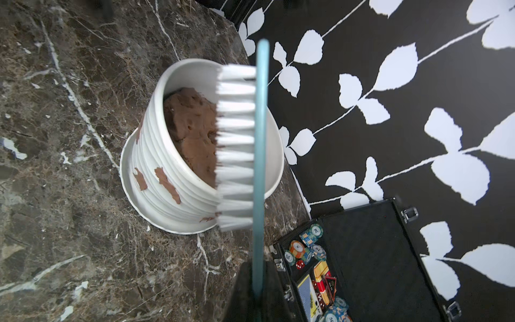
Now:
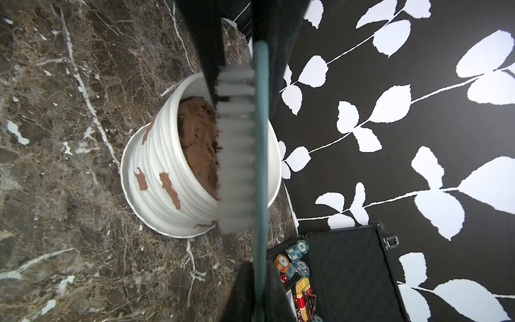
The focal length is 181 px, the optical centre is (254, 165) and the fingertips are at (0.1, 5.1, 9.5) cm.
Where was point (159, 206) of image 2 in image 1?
[162, 204]
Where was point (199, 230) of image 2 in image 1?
[207, 224]
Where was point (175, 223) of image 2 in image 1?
[181, 219]
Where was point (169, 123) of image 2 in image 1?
[155, 114]
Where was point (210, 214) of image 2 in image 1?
[213, 205]
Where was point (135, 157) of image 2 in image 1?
[132, 158]
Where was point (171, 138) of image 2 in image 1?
[158, 129]
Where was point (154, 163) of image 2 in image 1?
[148, 160]
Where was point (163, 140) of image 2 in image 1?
[152, 134]
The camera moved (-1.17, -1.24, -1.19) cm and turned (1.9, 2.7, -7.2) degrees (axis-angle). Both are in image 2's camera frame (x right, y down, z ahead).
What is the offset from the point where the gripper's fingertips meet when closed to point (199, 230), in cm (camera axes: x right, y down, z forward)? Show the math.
Same point in image 1: (207, 224)
Lens distortion: small
Corrected for the turn = (207, 224) rotated by (-1.9, -2.7, 7.2) degrees = (190, 225)
Disparity in x = 190 - 199 = -9 px, too small to triangulate
Depth by eye ≈ 32.5 cm
Right of the camera ≈ -10.0 cm
Down from the camera ≈ 10.9 cm
From the fingertips = (right, down, depth) - fingertips = (-10.0, 10.9, 32.5) - (0.1, 5.1, 9.5) = (-10.1, 5.8, 23.0) cm
Between the fingers? no
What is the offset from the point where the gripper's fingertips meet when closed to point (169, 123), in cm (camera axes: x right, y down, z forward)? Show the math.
Same point in image 1: (155, 114)
Lens distortion: small
Corrected for the turn = (155, 114) rotated by (-1.9, -2.7, 7.2) degrees = (152, 106)
Disparity in x = 152 - 169 = -17 px
Pixels from centre = 152 - 254 = -102 px
Depth = (focal length * move right - pixels from centre * move ahead) / disparity = (181 * (-1.17) - (-102) * (-1.19)) / (-17) = (-211.77 - 121.38) / (-17) = -333.15 / (-17) = 19.6 cm
Right of the camera ≈ -9.3 cm
Down from the camera ≈ -4.3 cm
From the fingertips = (right, down, depth) - fingertips = (-9.3, -4.3, 19.6) - (0.1, 5.1, 9.5) = (-9.4, -9.4, 10.1) cm
Between the fingers? no
